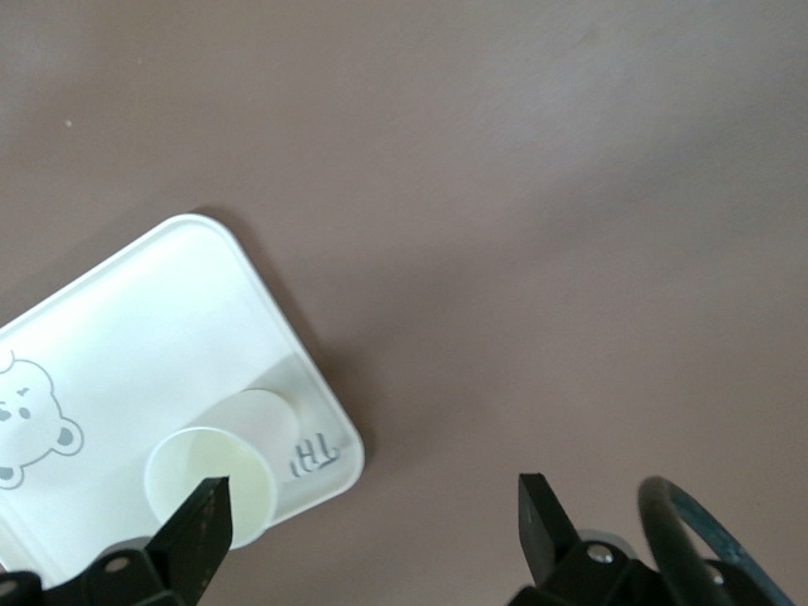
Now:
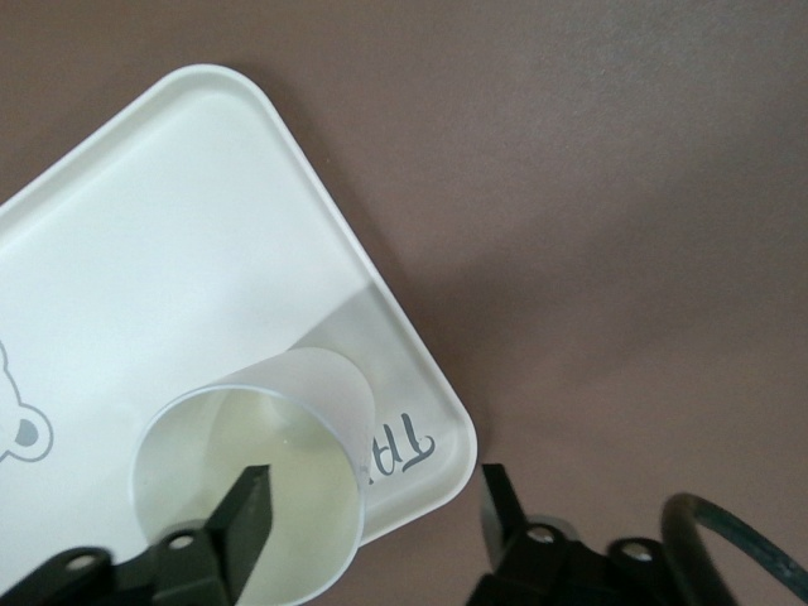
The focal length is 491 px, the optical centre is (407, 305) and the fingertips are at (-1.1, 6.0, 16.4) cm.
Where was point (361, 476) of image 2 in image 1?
[275, 477]
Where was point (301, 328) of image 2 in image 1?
[251, 377]
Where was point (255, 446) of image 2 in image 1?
[217, 457]
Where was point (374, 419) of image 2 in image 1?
[298, 436]
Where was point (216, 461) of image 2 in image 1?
[194, 462]
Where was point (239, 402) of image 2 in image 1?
[206, 433]
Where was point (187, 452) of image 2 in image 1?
[177, 461]
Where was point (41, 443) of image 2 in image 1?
[75, 443]
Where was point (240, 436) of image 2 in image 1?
[208, 451]
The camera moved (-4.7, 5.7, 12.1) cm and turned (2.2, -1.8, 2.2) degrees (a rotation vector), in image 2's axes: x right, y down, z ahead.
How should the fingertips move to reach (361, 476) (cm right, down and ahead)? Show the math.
In image 1: (275, 477)
Lens distortion: small
Corrected for the turn = (275, 477) rotated by (-2.2, 1.8, -2.2) degrees = (297, 502)
Shift in x = 297 − 361 = -64 px
Pixels from centre = 297 − 407 = -110 px
Depth = (focal length × move right − pixels from centre × move ahead) ÷ shift = (491 × (-4.7) − (-110) × 12.1) ÷ (-64) = (-2307.7 − (-1331)) ÷ (-64) = -976.7 ÷ (-64) = 15.3 cm
Right of the camera = (x − centre x) × depth ÷ focal length = (361 − 407) × 15.3 ÷ 491 = -1.4 cm
Down from the camera = (y − centre y) × depth ÷ focal length = (476 − 305) × 15.3 ÷ 491 = 5.3 cm
Offset = (right, down, depth) − fingertips = (-1.4, 5.3, 15.3) − (-1.1, 6.0, 16.4) = (-0.3, -0.7, -1.1) cm
Is that point where the fingertips would close? yes
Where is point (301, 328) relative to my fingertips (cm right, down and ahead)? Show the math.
In image 1: (251, 377)
Lens distortion: small
Corrected for the turn = (251, 377) rotated by (-2.2, 1.8, -2.2) degrees = (270, 401)
Shift in y = 401 − 328 = 73 px
Pixels from centre = 401 − 305 = 96 px
Depth = (focal length × move down − pixels from centre × move ahead) ÷ shift = (491 × 5.7 − 96 × 12.1) ÷ 73 = (2798.7 − 1161.6) ÷ 73 = 1637.1 ÷ 73 = 22.4 cm
Right of the camera = (x − centre x) × depth ÷ focal length = (301 − 407) × 22.4 ÷ 491 = -4.8 cm
Down from the camera = (y − centre y) × depth ÷ focal length = (328 − 305) × 22.4 ÷ 491 = 1.0 cm
Offset = (right, down, depth) − fingertips = (-4.8, 1.0, 22.4) − (-1.1, 6.0, 16.4) = (-3.7, -5.0, 6.0) cm
Is that point where the fingertips would close? no
